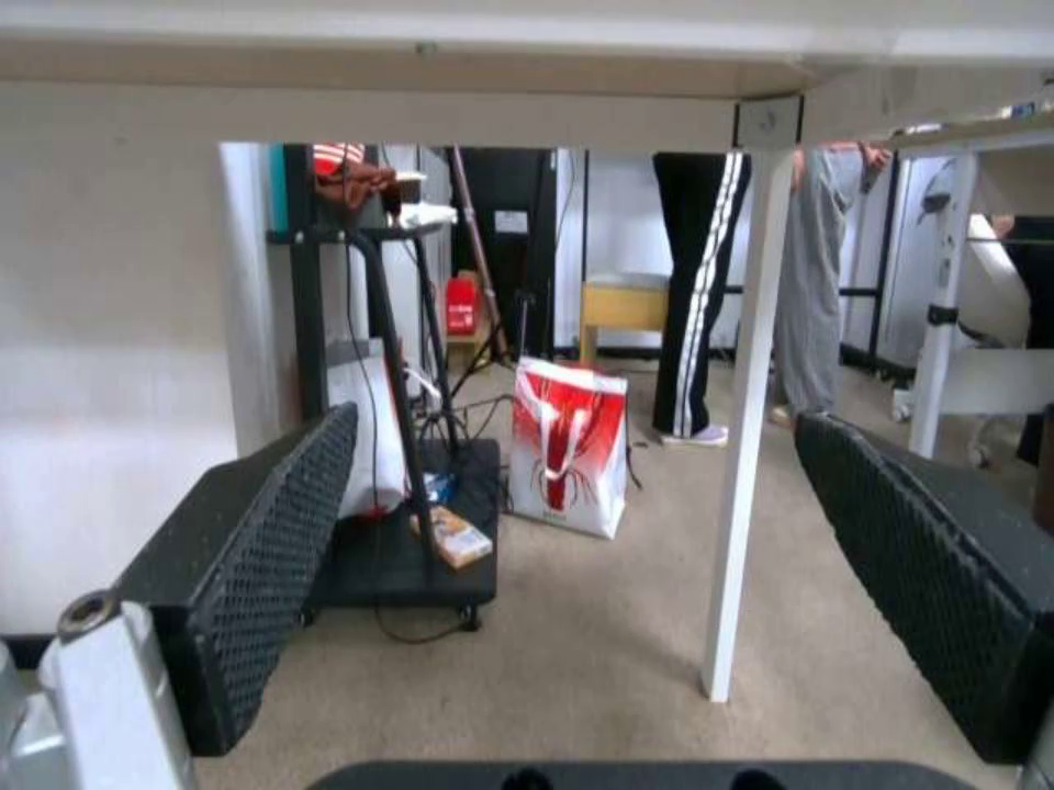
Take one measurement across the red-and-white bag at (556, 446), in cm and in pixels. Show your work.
Actual span ≈ 29.7 cm
Edge pixels: (511, 444), (627, 450)
Apparent span = sqrt((627 - 511)^2 + (450 - 444)^2) = 116 px
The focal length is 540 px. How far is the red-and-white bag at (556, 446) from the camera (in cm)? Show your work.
Depth = focal length * actual span / apparent span = 540 * 29.7 / 116 = 138.3 cm
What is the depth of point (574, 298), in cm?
291.1
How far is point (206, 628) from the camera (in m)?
0.064
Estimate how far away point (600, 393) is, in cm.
129.3
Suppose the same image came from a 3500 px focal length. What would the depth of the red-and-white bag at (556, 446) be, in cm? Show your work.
Depth = focal length * actual span / apparent span = 3500 * 29.7 / 116 = 896.1 cm
